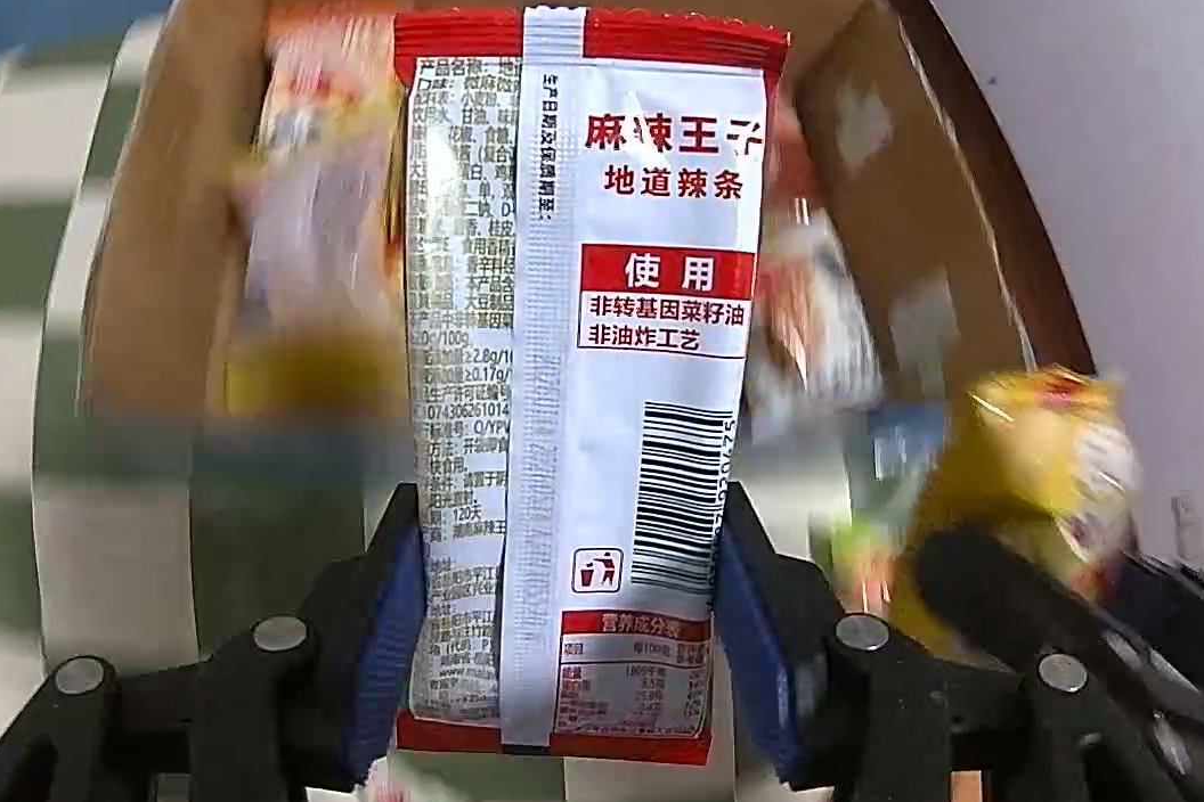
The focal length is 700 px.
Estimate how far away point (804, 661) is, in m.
0.07
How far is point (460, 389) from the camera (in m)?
0.09
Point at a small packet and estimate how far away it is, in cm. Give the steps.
Pixel: (582, 150)
Edge pixels: (409, 374), (741, 391)
Apparent size = sqrt((741 - 409)**2 + (391 - 374)**2) = 332 px
Physical size ~ 4.5 cm
Depth = focal length * physical size / apparent size = 700 * 4.5 / 332 = 9.5 cm
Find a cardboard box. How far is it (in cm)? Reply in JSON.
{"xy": [911, 223], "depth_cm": 30.7}
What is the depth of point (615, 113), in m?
0.09
